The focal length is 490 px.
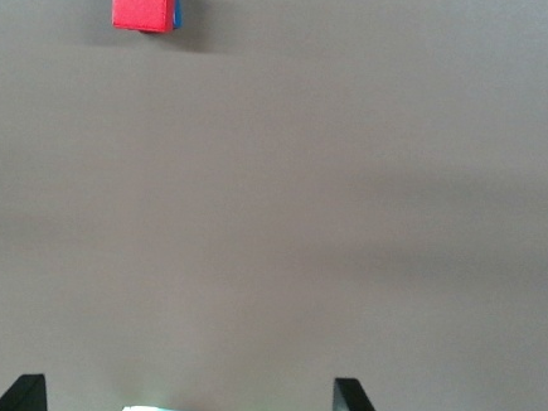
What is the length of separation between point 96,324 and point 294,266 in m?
0.280

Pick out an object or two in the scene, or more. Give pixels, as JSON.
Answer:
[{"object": "blue cube", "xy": [176, 10]}]

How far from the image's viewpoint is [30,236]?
0.597 meters

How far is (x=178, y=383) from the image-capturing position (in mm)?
678

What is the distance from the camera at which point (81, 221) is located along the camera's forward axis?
592 millimetres

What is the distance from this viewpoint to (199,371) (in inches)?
26.43

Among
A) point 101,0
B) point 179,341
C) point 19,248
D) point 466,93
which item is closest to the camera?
point 101,0

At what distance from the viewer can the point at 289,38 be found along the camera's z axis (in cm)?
53.4

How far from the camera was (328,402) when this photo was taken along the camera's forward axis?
69.5cm

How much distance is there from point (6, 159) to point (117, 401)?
375 millimetres

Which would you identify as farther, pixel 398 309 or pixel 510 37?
pixel 398 309

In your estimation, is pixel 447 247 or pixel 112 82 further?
pixel 447 247

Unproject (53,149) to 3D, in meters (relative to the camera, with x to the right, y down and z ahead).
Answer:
(-0.264, -0.067, 0.562)

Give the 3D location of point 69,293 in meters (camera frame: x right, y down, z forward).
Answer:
(-0.272, 0.117, 0.625)

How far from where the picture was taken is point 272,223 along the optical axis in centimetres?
60.3

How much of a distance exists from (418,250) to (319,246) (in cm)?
12.3

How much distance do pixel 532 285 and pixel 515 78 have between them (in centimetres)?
26.2

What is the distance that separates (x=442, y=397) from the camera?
0.698 metres
